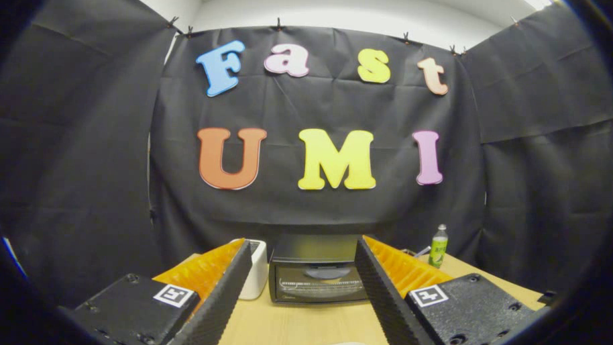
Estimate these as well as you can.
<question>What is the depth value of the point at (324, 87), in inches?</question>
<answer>Roughly 38.1in.</answer>
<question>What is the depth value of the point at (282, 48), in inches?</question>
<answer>Roughly 37.3in.</answer>
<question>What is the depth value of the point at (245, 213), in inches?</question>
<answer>Roughly 33.7in.</answer>
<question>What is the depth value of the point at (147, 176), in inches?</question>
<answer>Roughly 30.5in.</answer>
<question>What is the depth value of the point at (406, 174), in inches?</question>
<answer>Roughly 37.4in.</answer>
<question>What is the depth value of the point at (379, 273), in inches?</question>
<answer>Roughly 3.8in.</answer>
